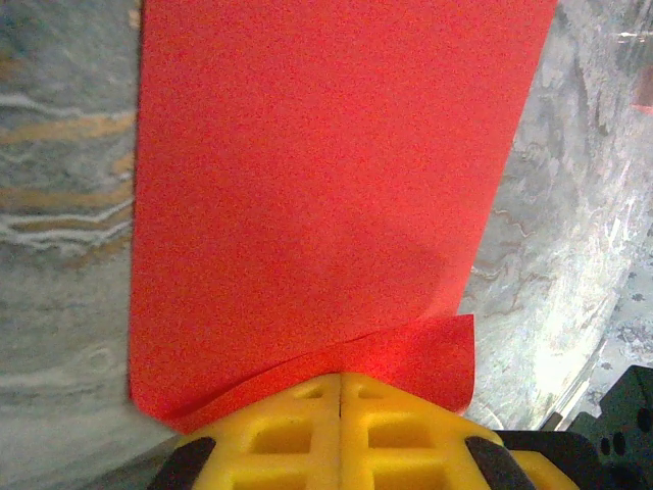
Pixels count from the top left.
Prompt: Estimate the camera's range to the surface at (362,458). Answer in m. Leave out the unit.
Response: 0.058

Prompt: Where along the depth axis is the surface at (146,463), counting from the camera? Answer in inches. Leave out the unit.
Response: 2.5

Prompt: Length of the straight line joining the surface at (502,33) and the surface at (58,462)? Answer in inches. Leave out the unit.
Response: 4.5

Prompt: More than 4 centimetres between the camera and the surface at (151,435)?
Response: Yes

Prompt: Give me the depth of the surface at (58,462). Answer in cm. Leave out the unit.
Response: 5.2

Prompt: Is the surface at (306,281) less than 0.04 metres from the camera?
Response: No

